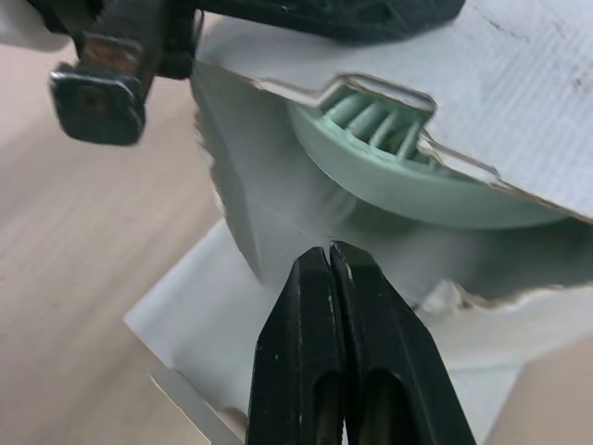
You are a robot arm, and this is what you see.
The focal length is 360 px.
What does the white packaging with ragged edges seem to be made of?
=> It seems to be made of thin card or cardboard.
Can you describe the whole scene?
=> A pale green rounded object with slats sits in white packaging that has a cut-out and ragged, torn edges. Dark gripper fingers reach up from the bottom of the view, and another piece of black hardware is at the top left. The surface behind is a blurry beige.
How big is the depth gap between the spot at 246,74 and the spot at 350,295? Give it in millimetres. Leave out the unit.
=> 35
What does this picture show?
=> It shows a close-up from a gripper's camera of a pale green, round, slatted object inside torn white packaging, with dark gripper fingers in front.
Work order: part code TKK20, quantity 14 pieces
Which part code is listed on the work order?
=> The part code listed is TKK20.
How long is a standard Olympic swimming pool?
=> A standard Olympic swimming pool is 50 metres long.
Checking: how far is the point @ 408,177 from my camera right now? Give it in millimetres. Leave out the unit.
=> 100
